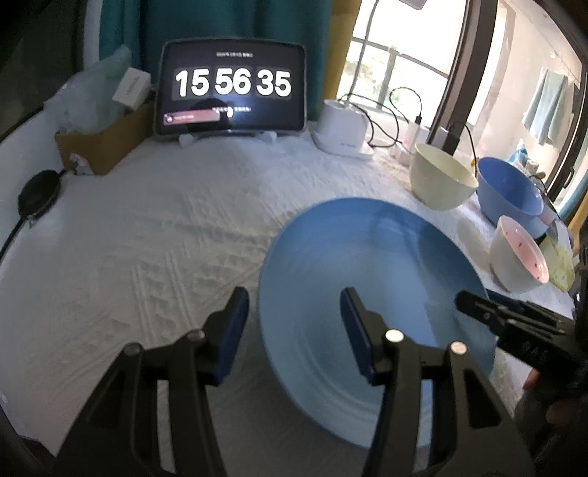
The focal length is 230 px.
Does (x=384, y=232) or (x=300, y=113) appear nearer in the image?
(x=384, y=232)

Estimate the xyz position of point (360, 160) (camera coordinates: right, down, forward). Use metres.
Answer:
(0.113, -0.124, 0.343)

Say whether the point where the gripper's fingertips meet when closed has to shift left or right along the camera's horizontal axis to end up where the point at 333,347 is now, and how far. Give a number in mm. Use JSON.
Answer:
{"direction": "right", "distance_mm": 24}

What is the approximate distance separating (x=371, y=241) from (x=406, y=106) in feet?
7.181

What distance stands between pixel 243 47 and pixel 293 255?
355 millimetres

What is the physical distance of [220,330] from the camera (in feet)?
0.260

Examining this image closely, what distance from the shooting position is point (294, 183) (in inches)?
10.32

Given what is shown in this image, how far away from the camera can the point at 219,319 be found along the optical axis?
0.086m

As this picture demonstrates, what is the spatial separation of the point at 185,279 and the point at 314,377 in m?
0.115

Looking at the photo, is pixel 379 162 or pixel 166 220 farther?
pixel 379 162

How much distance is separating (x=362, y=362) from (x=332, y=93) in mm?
436

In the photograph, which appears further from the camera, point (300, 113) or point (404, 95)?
point (404, 95)

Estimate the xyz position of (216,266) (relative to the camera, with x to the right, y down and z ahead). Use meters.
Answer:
(-0.059, 0.024, 0.168)

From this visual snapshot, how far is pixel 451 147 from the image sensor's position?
347mm

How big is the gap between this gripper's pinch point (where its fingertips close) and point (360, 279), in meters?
0.054

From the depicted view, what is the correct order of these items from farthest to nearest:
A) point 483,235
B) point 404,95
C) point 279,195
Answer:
1. point 404,95
2. point 483,235
3. point 279,195

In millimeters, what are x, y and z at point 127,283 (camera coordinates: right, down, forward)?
(-130, 37, 140)

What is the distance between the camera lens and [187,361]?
2.37 inches

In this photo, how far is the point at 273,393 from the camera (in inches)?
4.42

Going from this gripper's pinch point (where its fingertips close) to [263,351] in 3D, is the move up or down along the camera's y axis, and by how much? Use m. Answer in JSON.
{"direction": "down", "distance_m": 0.040}

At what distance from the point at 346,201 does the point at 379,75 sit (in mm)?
1988

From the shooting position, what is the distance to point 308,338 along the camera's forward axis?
0.380 ft

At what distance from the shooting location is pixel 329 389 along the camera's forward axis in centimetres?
9.6

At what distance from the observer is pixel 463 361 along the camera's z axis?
53mm

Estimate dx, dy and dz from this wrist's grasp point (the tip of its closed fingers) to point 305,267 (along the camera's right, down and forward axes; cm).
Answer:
(0.9, -1.5, 1.1)

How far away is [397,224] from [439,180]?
132 millimetres

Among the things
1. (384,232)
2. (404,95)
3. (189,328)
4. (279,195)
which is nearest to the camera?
(189,328)
